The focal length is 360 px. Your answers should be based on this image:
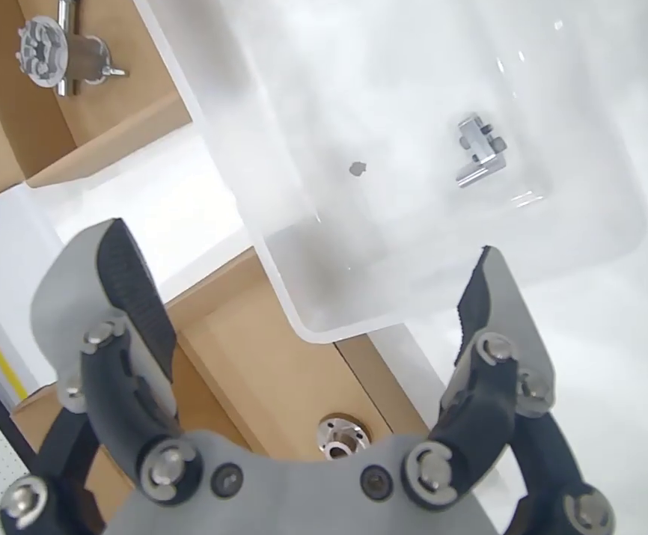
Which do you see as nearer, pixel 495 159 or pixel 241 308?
pixel 495 159

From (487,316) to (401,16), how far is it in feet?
0.77

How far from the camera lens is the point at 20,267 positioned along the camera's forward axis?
44.90 inches

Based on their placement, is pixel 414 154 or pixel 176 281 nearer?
pixel 414 154

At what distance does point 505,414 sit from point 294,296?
171 millimetres

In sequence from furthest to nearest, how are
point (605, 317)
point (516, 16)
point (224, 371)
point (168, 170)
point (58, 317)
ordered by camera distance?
point (224, 371) > point (168, 170) > point (605, 317) > point (516, 16) > point (58, 317)

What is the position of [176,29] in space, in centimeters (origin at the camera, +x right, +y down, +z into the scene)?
(-9.8, -15.9, 21.5)

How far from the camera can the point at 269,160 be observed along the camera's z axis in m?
0.28

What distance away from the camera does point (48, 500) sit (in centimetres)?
6.7

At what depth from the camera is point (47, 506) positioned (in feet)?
0.22

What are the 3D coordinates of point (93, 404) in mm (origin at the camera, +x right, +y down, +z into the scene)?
(-49, 30, 73)

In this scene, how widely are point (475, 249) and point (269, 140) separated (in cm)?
18.2

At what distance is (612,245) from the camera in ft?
0.61

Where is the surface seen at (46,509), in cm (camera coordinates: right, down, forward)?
(-5.4, 4.8, 6.6)

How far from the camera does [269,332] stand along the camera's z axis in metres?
0.36

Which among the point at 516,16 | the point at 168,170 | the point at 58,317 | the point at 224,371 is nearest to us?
the point at 58,317

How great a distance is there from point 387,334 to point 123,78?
13.40 inches

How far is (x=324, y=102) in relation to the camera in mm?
272

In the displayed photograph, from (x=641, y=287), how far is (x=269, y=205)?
0.897 ft

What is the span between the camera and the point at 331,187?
0.29 metres

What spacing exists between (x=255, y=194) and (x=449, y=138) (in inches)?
5.74

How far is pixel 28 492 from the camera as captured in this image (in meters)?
0.07

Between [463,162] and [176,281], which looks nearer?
[463,162]
